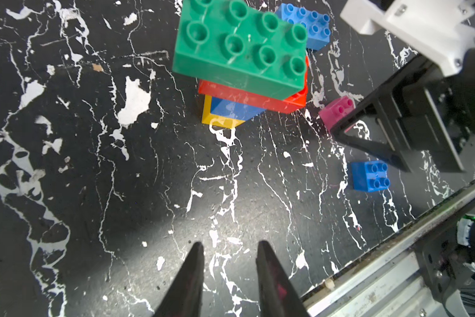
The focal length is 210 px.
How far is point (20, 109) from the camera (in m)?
0.158
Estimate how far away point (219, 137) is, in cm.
20.5
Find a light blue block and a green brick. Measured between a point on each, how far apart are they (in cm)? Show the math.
Light blue block: at (315, 22), depth: about 24.1 cm
Green brick: at (239, 48), depth: about 9.0 cm
Difference in the image plane: about 12.9 cm
Depth difference = 24.1 - 9.0 = 15.1 cm
Distance = sqrt(difference in the image plane^2 + depth difference^2) = sqrt(12.9^2 + 15.1^2) = 19.9 cm
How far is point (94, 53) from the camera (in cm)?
17.9
